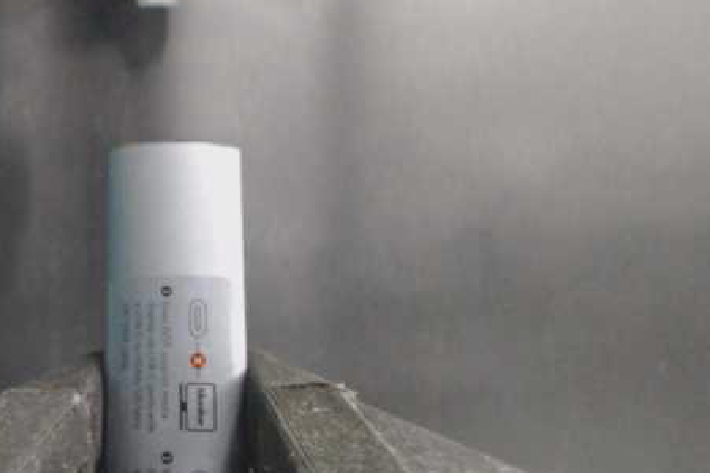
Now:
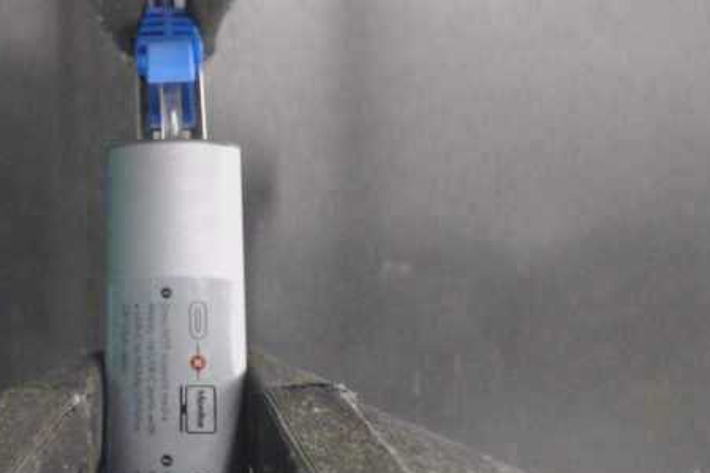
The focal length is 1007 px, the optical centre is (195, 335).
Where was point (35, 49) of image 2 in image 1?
out of view
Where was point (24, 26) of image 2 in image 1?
out of view
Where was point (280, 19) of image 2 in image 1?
out of view
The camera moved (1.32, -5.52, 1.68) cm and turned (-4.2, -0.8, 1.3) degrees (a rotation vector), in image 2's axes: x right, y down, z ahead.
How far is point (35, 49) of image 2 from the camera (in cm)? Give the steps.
Same point in image 1: out of view, so can't triangulate
Estimated depth ≈ 18.8 cm
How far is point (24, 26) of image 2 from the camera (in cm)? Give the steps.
Same point in image 1: out of view, so can't triangulate
Estimated depth ≈ 18.8 cm
